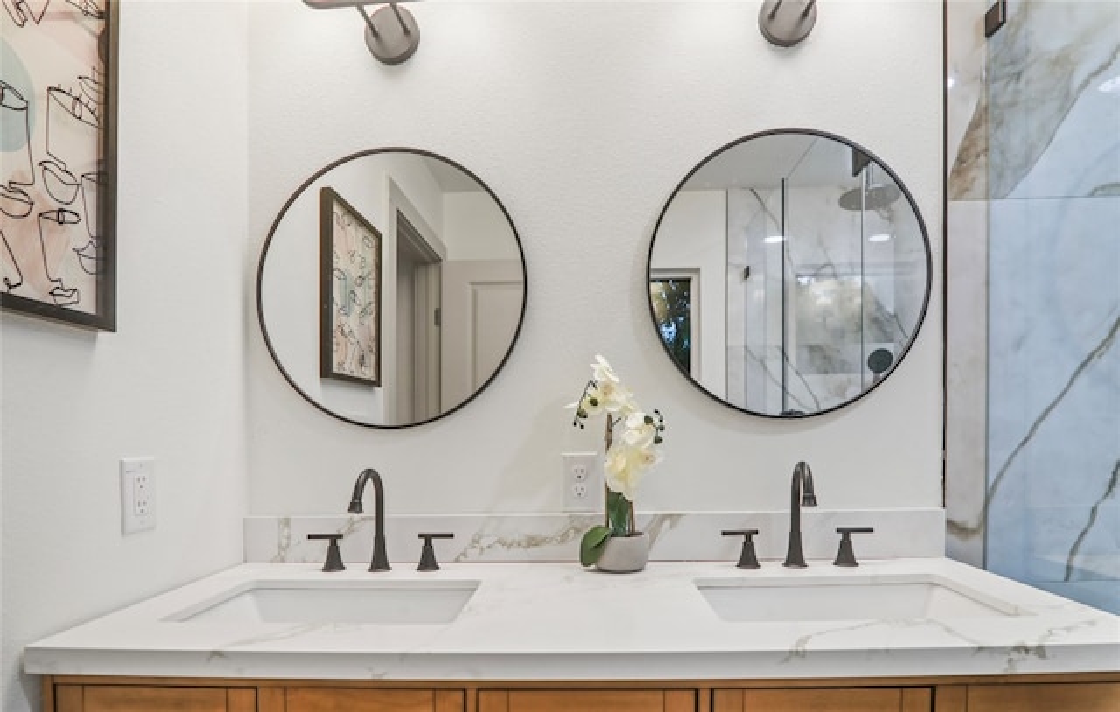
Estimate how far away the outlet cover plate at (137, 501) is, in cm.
117.9
